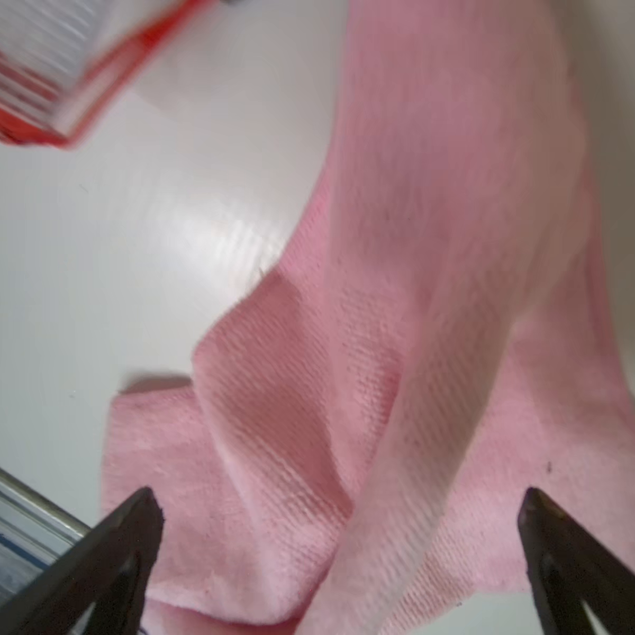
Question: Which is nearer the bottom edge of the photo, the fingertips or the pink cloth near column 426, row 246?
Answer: The fingertips are nearer the bottom of the photo than the pink cloth near column 426, row 246.

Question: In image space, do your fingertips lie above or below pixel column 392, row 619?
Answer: The fingertips appear above pixel column 392, row 619 in the image.

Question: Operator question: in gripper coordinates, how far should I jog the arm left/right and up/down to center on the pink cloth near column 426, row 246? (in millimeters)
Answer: The gripper should go 27 millimeters to the right and 58 millimeters up.

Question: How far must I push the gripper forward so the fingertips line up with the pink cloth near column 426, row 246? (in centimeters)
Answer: Looks like 3.9 centimeters.

